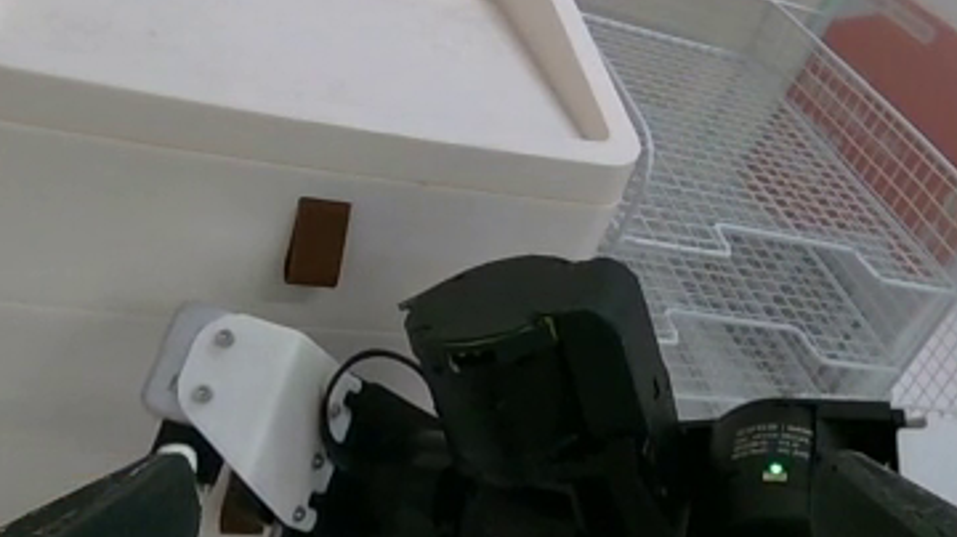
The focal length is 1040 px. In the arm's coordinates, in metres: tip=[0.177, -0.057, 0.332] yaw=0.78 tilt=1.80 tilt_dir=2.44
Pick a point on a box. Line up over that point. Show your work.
Box: at (237, 54)
Where the gripper would land: below the image
Error right in the image ~ -0.091 m
Error up in the image ~ 0.292 m
Image right, in the arm's axes = (cos(yaw), sin(yaw)) = (cos(0.78), sin(0.78)) = (0.711, 0.703)
Image up, in the arm's axes = (-sin(yaw), cos(yaw)) = (-0.703, 0.711)
Move = error right * image right + error up * image up = -0.091 * (0.711, 0.703) + 0.292 * (-0.703, 0.711) = (-0.270, 0.144) m
Target = tip + move = (0.177, -0.057) + (-0.270, 0.144) = (-0.093, 0.087) m
Distance to move = sqrt((-0.270)**2 + 0.144**2) = 0.306 m
Lined up to begin with (within 0.02 m)? 0.306 >= 0.02, so no
